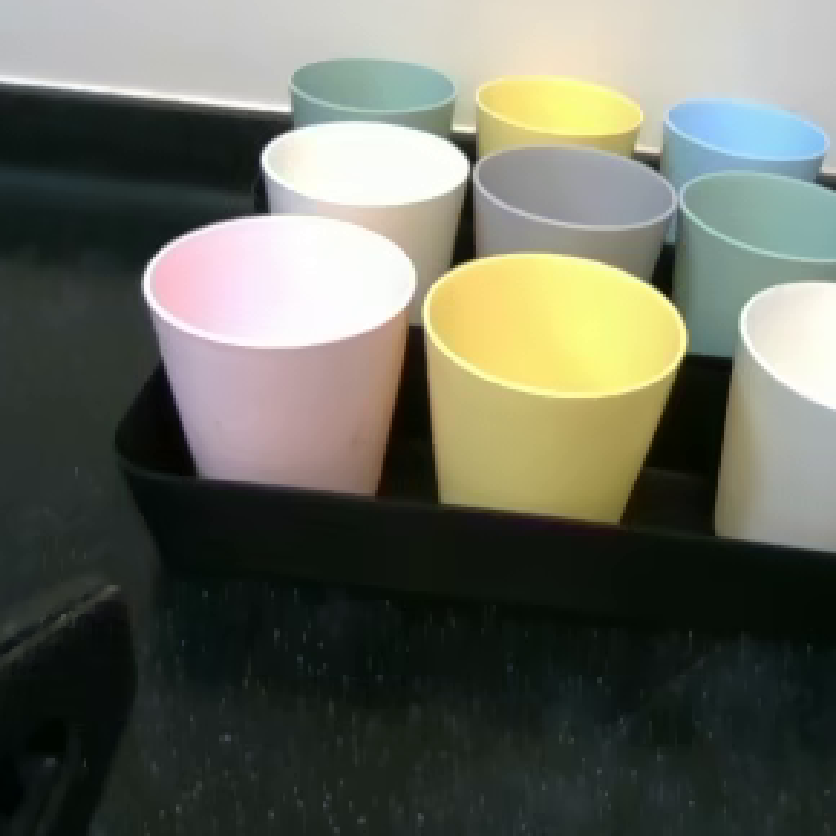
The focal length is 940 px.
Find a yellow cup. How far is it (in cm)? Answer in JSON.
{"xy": [557, 335], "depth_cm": 31.5}
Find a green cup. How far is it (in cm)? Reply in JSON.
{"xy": [364, 76], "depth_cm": 44.6}
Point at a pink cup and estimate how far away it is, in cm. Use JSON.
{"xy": [275, 289], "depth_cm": 30.0}
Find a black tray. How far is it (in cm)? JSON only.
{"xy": [647, 569], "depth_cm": 28.5}
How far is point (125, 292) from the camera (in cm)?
42.5
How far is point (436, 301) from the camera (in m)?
0.280
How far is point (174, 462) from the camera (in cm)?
30.6
